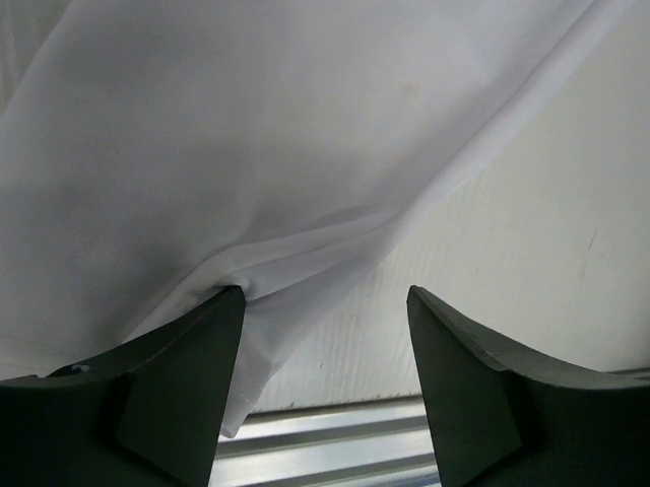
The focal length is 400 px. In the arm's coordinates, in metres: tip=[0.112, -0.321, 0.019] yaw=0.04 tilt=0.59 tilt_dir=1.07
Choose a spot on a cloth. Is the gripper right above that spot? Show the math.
Cloth: pixel (197, 147)
Where the gripper would land: (315, 285)
Gap right in the image: about -0.038 m
Gap up in the image: about 0.055 m
Image right, in the arm's axes = (cos(yaw), sin(yaw)) = (cos(0.04), sin(0.04)) = (0.999, 0.040)
Image up, in the arm's axes = (-sin(yaw), cos(yaw)) = (-0.040, 0.999)
Move = gap right * image right + gap up * image up = -0.038 * (0.999, 0.040) + 0.055 * (-0.040, 0.999) = (-0.040, 0.053) m
New position = tip + move = (0.112, -0.321) + (-0.040, 0.053) = (0.072, -0.268) m
Length of the move = sqrt((-0.040)^2 + 0.053^2) = 0.066 m
Lined up (within 0.02 m)? 0.066 >= 0.02, so no
